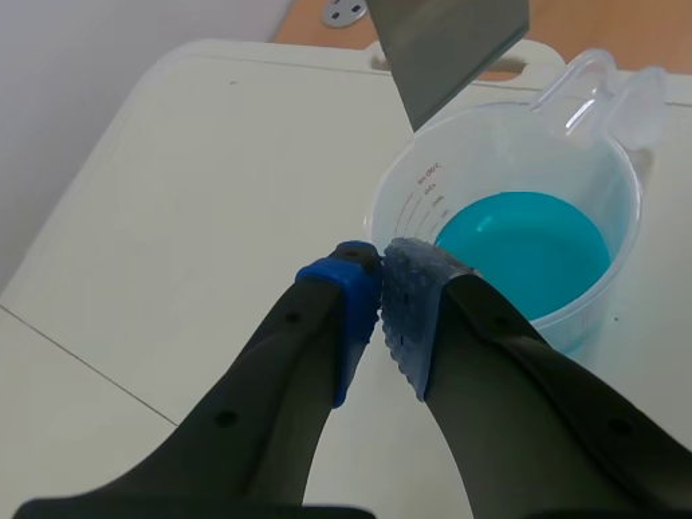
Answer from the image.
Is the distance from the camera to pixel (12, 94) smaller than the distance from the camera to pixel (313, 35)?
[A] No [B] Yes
B
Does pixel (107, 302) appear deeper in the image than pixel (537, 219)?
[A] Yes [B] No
A
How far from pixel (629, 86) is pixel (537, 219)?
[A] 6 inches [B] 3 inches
B
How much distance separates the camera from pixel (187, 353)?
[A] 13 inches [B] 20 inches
A
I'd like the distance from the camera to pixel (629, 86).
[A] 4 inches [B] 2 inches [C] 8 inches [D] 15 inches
C
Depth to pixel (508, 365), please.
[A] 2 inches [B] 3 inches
B
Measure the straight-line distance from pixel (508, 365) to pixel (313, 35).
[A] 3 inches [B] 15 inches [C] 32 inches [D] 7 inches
C
